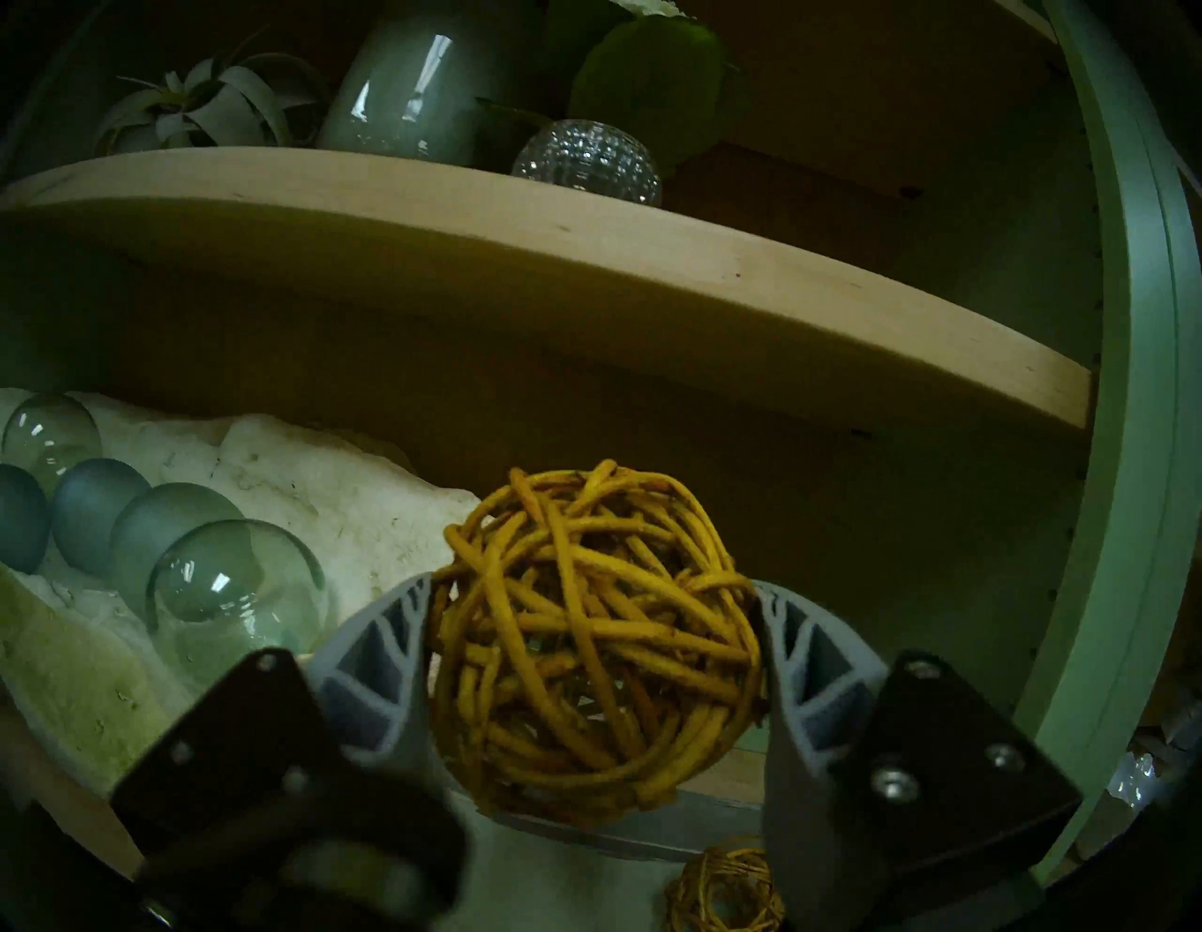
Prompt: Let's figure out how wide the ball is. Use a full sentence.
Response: The real-world width of the ball is close to 6.6 cm.

